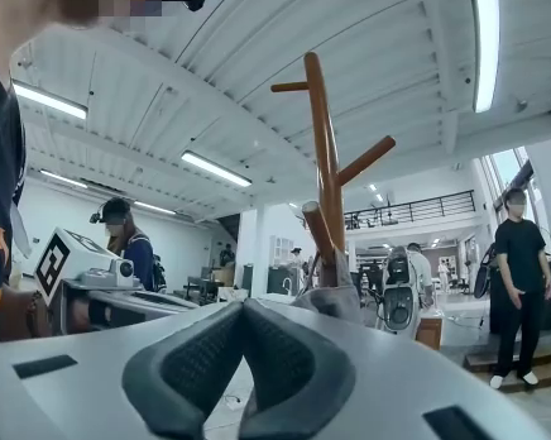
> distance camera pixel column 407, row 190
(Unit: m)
5.07
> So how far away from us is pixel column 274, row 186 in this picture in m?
3.75
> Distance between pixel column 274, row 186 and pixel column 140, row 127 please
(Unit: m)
2.56
